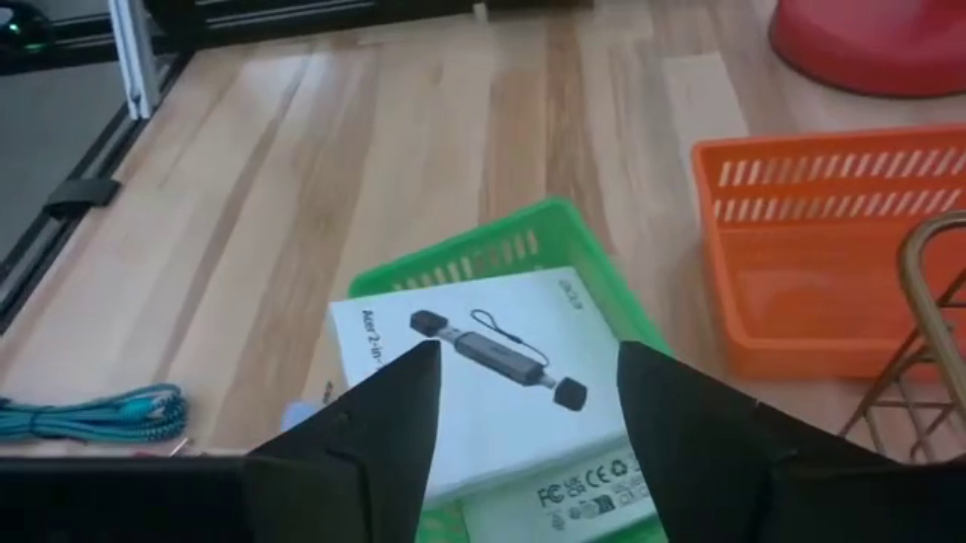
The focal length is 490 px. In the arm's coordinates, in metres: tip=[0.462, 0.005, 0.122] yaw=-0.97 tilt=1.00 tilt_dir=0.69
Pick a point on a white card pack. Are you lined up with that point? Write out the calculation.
White card pack: pixel (483, 400)
Spot straight below the gripper: (545, 449)
Error right in the picture ≈ -0.021 m
Error up in the picture ≈ 0.018 m
Picture right, in the arm's axes = (cos(yaw), sin(yaw)) = (cos(-0.97), sin(-0.97)) = (0.565, -0.825)
Picture up, in the arm's axes = (-sin(yaw), cos(yaw)) = (0.825, 0.565)
Move = error right × picture right + error up × picture up = -0.021 × (0.565, -0.825) + 0.018 × (0.825, 0.565) = (0.003, 0.027) m
Goal = tip + move = (0.462, 0.005) + (0.003, 0.027) = (0.465, 0.032) m
Distance to move = √(0.003² + 0.027²) = 0.027 m
Lined up (within 0.02 m)? 0.027 ≥ 0.02, so no
